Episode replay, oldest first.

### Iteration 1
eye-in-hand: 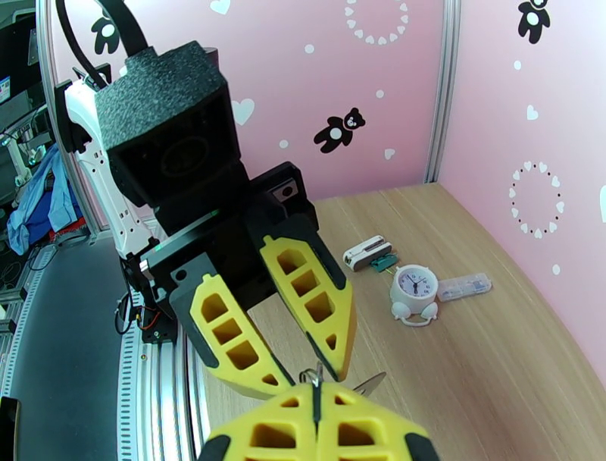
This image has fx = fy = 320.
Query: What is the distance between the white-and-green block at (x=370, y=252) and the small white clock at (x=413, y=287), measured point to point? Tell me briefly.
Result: Around 12.0 cm, point to point.
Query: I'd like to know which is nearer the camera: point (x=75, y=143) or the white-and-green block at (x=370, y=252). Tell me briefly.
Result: Point (x=75, y=143) is in front.
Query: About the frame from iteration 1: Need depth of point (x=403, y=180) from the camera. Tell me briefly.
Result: Point (x=403, y=180) sits about 96.2 cm away.

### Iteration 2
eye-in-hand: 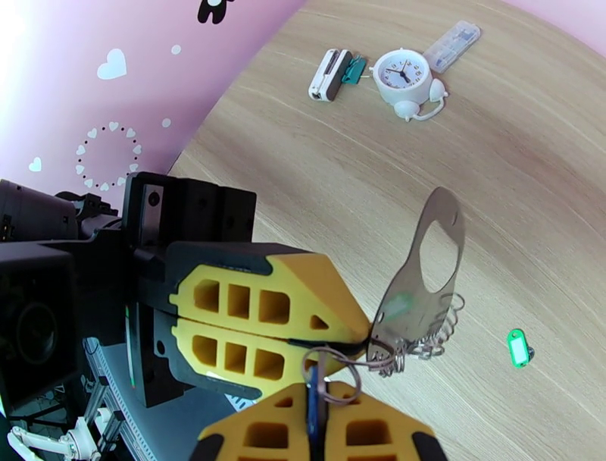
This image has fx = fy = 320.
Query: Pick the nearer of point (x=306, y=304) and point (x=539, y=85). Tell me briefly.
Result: It's point (x=306, y=304).
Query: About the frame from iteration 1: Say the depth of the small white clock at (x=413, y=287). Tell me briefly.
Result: Roughly 56.1 cm from the viewpoint.
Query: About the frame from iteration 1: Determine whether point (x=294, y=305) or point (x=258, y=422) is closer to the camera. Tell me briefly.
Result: Point (x=258, y=422), I think.

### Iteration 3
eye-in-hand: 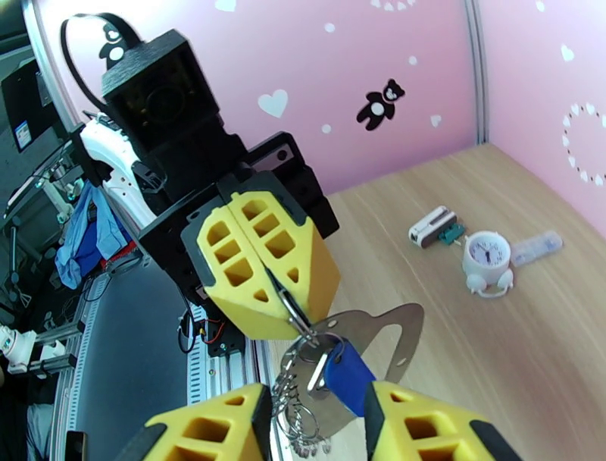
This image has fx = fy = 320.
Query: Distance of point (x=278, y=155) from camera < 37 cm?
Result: yep
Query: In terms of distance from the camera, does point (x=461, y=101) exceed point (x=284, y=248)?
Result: yep
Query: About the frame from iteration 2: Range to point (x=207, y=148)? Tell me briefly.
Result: I'd estimate 59.7 cm.
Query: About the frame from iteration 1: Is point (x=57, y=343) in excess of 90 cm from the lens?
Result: nope
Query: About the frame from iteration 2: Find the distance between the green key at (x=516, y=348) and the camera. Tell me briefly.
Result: Roughly 29.7 cm from the viewpoint.
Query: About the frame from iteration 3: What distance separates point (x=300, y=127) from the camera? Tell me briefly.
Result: About 73.6 cm from the camera.
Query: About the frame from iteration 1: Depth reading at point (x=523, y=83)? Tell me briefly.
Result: Its depth is about 52.6 cm.
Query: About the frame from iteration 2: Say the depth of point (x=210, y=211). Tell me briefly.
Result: 13.9 cm from the camera.
